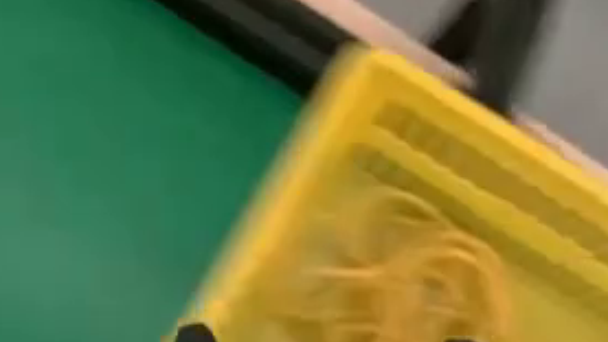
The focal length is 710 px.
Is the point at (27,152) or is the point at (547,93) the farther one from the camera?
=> the point at (547,93)
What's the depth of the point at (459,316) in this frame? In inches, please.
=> 8.9 inches
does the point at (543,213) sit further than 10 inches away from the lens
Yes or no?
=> no
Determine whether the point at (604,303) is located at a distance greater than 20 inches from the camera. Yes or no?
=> no
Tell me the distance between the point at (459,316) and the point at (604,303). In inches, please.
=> 1.9 inches
